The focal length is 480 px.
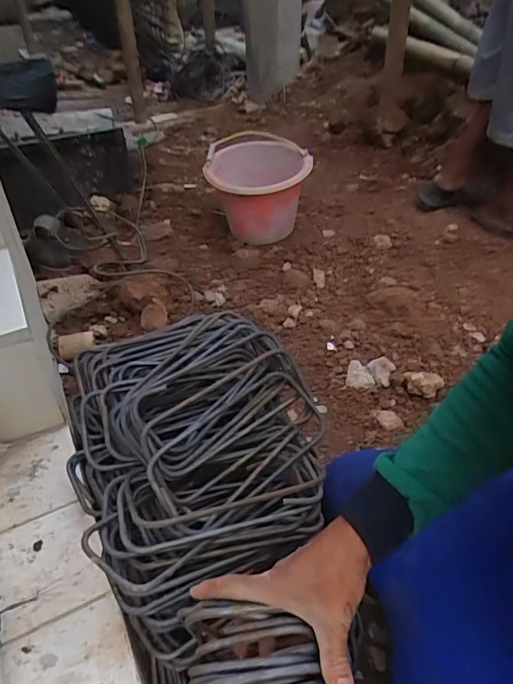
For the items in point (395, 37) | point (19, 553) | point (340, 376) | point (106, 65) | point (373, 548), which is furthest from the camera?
point (106, 65)

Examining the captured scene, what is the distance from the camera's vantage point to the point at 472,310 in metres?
1.06

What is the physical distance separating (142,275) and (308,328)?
0.40m

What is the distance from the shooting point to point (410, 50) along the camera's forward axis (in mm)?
1529

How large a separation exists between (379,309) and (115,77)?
215.4 centimetres

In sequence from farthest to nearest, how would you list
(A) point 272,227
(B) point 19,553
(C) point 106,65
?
(C) point 106,65 > (A) point 272,227 > (B) point 19,553

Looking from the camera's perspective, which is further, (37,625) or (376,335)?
(376,335)

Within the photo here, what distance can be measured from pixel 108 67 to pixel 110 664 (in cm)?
269.4

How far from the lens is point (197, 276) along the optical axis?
121.1cm

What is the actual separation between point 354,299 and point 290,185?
318mm

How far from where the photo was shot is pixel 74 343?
41.02 inches

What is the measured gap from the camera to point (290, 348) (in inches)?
41.33

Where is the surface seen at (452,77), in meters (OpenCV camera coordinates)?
(0.636, -0.858, 1.540)

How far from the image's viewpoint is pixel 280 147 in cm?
124.4

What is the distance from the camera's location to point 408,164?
1.48m

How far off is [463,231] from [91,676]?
1239 millimetres

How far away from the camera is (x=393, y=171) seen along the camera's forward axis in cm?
147.8

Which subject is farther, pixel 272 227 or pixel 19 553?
pixel 272 227

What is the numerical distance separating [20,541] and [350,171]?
52.49 inches

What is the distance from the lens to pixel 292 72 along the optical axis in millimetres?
1827

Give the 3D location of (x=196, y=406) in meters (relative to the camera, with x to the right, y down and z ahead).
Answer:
(-0.090, 0.096, 0.712)

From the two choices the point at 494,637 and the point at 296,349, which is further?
the point at 296,349

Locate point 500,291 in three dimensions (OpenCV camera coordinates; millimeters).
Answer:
(570, -117, 1108)
